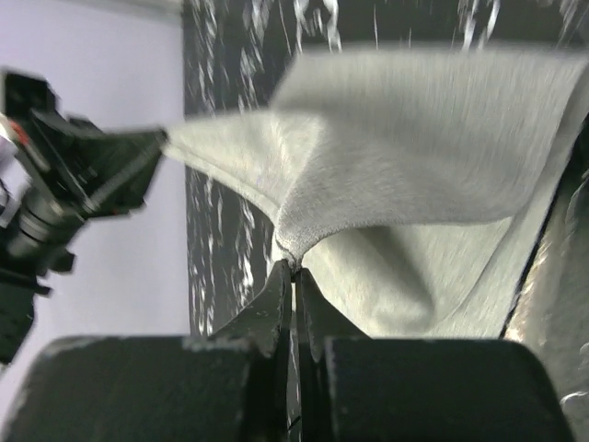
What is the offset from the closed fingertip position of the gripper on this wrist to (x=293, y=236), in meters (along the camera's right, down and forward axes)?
(0.000, -0.015, 0.007)

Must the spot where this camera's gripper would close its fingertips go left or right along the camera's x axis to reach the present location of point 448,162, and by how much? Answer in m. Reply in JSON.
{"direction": "right", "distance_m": 0.094}

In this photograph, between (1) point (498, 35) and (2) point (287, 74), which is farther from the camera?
(2) point (287, 74)

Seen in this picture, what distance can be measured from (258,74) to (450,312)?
331 mm

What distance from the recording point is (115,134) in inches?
11.06

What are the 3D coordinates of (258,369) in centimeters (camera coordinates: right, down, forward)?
(-0.5, 1.7, 4.1)

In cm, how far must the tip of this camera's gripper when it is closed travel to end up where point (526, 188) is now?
14.1

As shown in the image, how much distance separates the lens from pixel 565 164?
18.6 centimetres

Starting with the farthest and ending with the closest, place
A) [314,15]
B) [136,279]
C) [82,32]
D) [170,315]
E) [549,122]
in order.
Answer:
[170,315], [136,279], [82,32], [314,15], [549,122]

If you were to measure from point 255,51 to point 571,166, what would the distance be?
34.7 cm

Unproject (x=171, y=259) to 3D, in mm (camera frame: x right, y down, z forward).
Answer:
(-258, 70, 734)

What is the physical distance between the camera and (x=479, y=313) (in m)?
0.224

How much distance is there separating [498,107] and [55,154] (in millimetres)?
319

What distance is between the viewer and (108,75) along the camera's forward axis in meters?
0.593

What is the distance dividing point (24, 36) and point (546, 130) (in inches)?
26.29

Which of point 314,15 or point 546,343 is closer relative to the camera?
point 546,343

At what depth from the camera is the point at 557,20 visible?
7.23 inches

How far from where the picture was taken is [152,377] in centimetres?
3.2

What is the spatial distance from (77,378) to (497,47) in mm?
251

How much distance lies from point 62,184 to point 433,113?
28.5cm

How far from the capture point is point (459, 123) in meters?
0.221

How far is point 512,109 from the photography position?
202mm

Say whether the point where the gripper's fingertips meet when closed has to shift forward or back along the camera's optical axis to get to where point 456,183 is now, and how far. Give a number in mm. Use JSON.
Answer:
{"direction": "forward", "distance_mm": 61}

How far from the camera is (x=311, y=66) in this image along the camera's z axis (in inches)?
13.18

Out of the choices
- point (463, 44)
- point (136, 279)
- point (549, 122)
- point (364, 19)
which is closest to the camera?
point (549, 122)

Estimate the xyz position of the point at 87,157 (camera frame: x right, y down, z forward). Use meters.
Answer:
(-0.170, -0.054, 0.289)

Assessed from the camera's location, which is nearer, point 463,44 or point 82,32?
point 463,44
